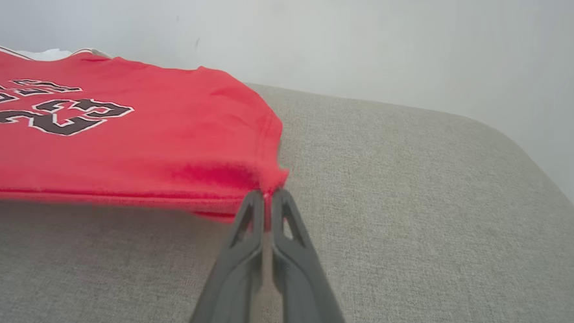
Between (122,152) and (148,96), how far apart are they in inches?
4.98

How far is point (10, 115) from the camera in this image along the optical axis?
0.241 metres

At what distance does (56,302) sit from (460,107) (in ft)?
2.085

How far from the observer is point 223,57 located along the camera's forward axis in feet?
1.881

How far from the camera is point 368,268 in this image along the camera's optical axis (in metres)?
0.197

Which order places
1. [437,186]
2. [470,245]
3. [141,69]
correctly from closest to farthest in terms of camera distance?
1. [470,245]
2. [437,186]
3. [141,69]

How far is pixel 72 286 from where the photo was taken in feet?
0.532

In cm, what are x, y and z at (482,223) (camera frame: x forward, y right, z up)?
(24.9, 15.5, -4.9)

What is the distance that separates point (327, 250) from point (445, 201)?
125 mm

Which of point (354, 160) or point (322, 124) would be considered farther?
point (322, 124)

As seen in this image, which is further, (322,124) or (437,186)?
(322,124)

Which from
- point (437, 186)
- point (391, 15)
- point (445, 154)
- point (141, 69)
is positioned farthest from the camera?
point (391, 15)

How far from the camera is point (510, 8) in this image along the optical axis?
499mm

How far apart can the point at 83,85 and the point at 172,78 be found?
0.091 meters

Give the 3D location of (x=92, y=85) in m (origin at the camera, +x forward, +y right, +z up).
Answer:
(0.330, -0.203, 0.079)

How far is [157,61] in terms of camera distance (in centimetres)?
58.5

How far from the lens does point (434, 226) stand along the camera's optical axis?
0.778 ft

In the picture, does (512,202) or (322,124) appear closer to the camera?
(512,202)

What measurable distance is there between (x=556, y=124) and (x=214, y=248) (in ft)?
2.211

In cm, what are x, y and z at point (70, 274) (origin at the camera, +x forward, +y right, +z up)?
(16.8, -12.2, -6.3)

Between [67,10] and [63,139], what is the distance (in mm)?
470

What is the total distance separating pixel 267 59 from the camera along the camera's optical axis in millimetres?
570

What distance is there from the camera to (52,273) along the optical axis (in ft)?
0.545
